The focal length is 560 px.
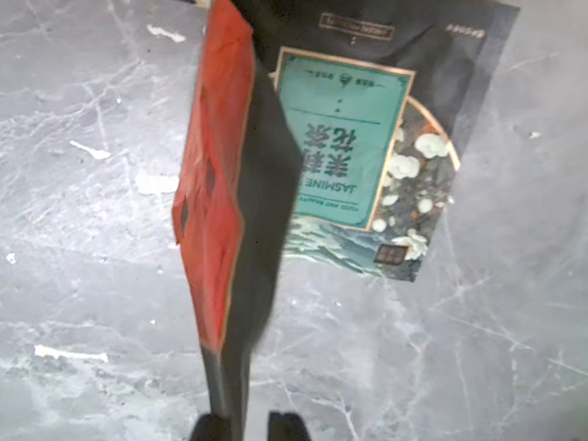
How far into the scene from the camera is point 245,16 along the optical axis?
0.460 ft

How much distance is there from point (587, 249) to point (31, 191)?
17.9cm

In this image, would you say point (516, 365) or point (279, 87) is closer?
point (279, 87)

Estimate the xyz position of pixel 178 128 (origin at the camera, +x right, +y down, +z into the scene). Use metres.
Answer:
(-0.035, -0.026, 0.163)

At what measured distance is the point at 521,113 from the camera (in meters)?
0.169

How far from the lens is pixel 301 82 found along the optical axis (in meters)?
0.151

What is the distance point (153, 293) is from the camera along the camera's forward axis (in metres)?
0.192

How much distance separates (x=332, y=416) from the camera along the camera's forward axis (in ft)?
0.735

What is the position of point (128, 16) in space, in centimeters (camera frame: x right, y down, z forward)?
(-4.6, -5.3, 14.6)

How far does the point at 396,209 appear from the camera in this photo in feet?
0.583

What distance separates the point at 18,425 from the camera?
21.9 cm

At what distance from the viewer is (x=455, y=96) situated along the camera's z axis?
0.521ft

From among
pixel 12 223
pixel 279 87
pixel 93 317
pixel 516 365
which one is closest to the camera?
pixel 279 87

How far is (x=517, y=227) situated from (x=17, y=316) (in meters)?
0.170

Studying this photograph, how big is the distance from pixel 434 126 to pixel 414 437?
12.0cm

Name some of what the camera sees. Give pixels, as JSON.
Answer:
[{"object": "red tea bag", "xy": [216, 178]}]

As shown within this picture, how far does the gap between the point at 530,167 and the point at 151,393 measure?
0.149 metres

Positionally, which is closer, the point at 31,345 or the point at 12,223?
the point at 12,223
